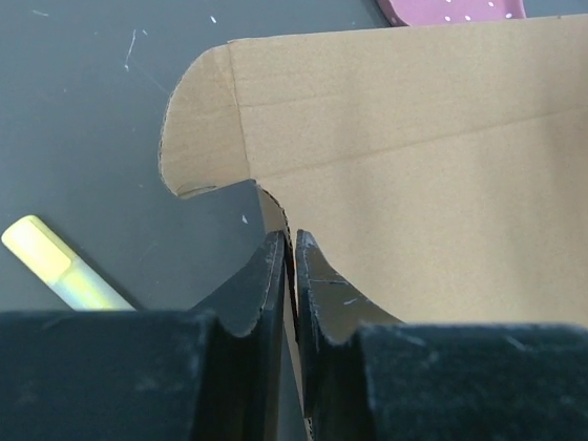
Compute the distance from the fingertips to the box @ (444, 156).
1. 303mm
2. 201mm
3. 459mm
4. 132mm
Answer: 4
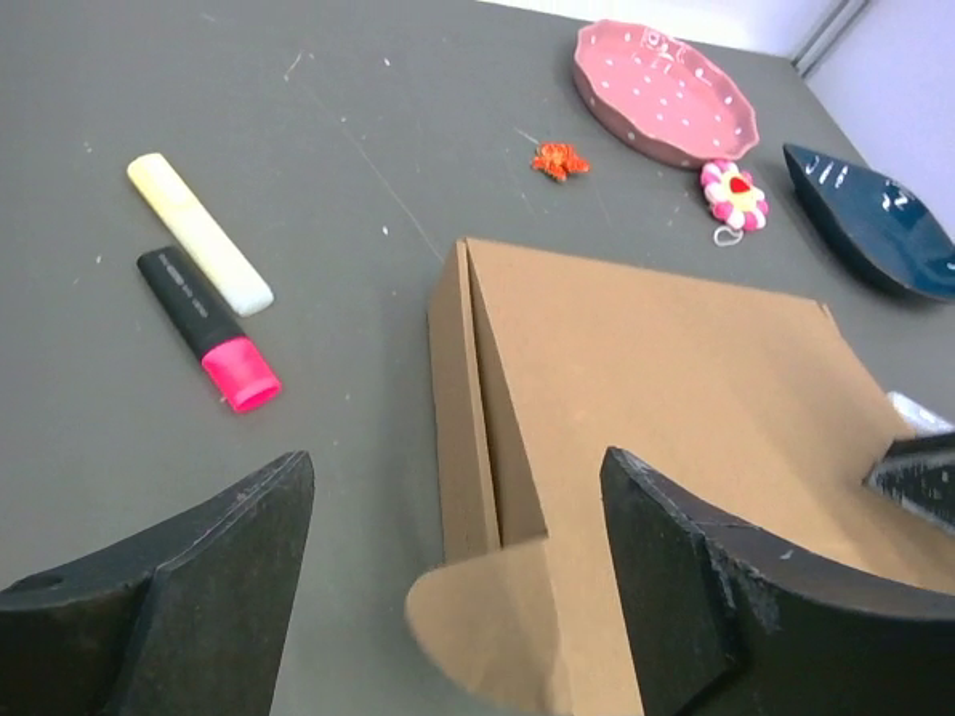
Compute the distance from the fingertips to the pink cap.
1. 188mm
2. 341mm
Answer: 1
